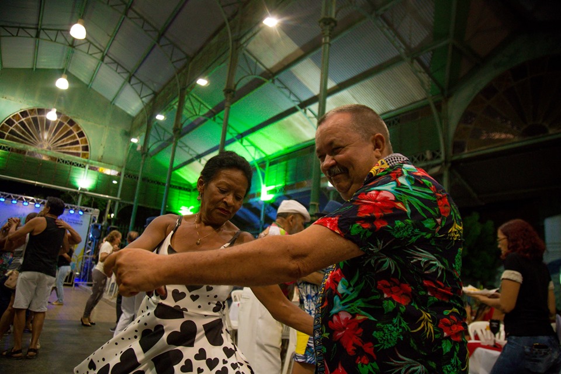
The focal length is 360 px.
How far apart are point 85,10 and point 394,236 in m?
18.0

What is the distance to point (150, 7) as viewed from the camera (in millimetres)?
13781

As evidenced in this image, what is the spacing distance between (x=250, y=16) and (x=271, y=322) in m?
10.4

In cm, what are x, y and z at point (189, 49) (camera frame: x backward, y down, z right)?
(-1528, -587, -390)

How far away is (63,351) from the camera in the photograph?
4469mm

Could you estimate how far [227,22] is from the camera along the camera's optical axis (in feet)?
31.9

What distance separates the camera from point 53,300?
938cm

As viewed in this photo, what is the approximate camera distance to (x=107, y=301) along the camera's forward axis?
1036cm

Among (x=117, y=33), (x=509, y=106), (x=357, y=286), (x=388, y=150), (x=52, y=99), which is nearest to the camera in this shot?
(x=357, y=286)

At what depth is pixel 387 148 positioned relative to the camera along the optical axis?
1294 millimetres

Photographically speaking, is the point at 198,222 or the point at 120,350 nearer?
the point at 120,350

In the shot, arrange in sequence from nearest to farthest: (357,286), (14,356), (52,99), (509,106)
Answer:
(357,286) < (14,356) < (509,106) < (52,99)

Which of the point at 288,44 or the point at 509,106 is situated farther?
the point at 288,44

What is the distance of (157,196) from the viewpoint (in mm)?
22219

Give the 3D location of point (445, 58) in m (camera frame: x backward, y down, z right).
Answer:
(-10.44, -3.75, 4.79)

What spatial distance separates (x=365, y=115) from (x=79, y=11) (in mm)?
17903

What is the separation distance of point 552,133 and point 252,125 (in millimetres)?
11009

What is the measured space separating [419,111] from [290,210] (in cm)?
961

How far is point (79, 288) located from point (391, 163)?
600 inches

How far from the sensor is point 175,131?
14.7m

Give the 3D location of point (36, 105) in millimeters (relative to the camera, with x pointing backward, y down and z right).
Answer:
(-19078, -4341, -12993)

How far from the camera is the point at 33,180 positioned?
1839 cm

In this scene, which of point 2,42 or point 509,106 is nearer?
point 509,106
